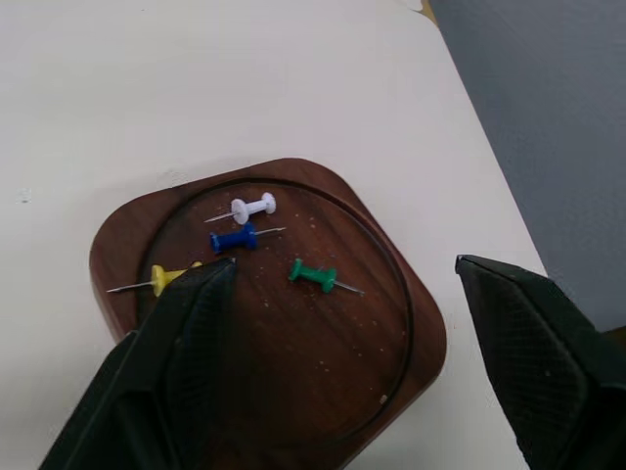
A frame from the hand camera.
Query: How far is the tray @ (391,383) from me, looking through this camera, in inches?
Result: Approx. 4.6 inches
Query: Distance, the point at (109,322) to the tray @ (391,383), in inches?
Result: Approx. 3.3 inches
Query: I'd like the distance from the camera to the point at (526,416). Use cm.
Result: Approx. 7.0 centimeters
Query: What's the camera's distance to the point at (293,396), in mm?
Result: Approx. 107 millimeters
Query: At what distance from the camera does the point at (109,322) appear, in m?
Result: Approx. 0.103 meters
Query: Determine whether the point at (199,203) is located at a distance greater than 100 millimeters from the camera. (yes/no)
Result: Yes
